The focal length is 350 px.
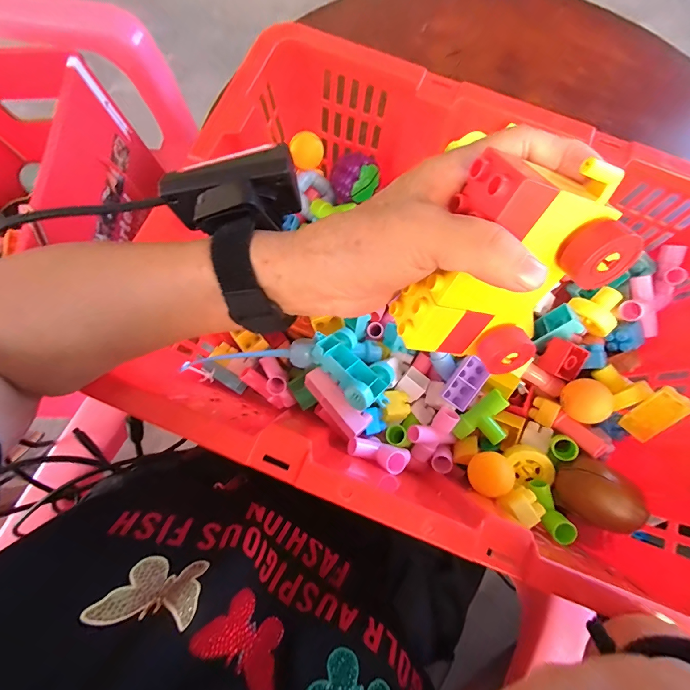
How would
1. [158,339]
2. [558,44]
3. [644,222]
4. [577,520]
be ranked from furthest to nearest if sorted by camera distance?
[558,44] > [644,222] > [577,520] > [158,339]

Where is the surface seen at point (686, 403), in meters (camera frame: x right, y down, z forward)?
(0.279, 0.048, 0.287)

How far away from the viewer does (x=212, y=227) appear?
0.595 ft

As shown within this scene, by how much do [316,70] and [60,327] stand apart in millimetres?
305

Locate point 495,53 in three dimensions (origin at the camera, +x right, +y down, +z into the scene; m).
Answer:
(0.219, -0.425, 0.511)

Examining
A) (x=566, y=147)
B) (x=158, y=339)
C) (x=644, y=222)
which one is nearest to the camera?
(x=566, y=147)

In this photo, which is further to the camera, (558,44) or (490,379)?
(558,44)

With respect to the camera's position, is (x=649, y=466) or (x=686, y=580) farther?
(x=649, y=466)

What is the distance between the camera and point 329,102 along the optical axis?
0.346 m

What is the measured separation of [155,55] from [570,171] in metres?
0.607

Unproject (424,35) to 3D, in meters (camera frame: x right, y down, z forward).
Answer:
(0.118, -0.459, 0.521)

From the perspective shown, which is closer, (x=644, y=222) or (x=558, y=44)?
(x=644, y=222)

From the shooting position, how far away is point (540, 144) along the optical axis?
0.527ft

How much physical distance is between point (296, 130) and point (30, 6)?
42.3 cm

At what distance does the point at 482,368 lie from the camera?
32.5 cm

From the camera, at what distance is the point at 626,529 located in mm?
280

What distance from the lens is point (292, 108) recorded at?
353 mm

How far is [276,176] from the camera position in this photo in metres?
0.182

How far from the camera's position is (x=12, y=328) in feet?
0.592

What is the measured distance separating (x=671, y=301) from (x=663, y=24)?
1499 millimetres

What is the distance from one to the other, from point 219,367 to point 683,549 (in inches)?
16.28

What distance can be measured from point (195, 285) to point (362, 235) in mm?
90

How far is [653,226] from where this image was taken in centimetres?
33.3
